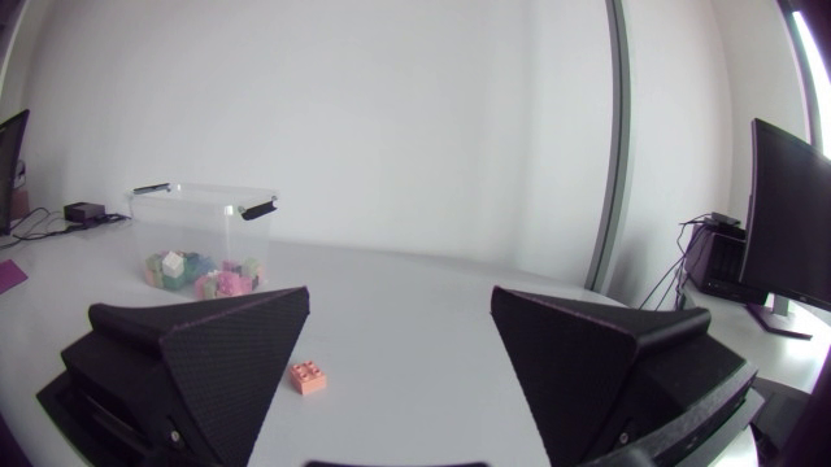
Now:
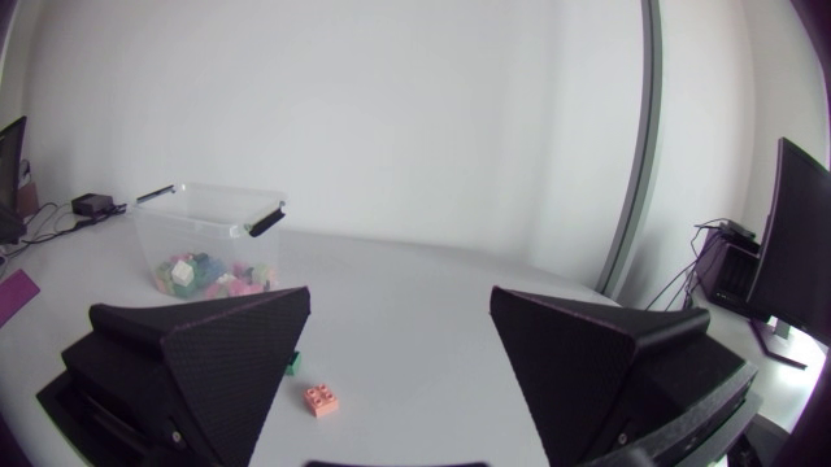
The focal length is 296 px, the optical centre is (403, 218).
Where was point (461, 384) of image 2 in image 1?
[454, 365]
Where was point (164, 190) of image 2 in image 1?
[160, 186]
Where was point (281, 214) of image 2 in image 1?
[272, 207]
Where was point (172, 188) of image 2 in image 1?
[167, 186]
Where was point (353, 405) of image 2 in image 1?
[342, 384]
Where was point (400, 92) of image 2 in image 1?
[385, 106]
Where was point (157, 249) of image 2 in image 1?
[150, 238]
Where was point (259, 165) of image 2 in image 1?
[250, 176]
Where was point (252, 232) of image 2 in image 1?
[245, 215]
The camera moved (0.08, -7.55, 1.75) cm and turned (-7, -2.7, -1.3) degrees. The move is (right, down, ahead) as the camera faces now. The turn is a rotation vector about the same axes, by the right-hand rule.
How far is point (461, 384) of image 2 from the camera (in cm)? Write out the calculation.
In image 1: (454, 365)
Lens distortion: too large to triangulate
Depth: about 35.2 cm
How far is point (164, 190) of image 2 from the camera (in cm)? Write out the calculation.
In image 1: (160, 186)
Lens distortion: too large to triangulate
Depth: about 44.5 cm
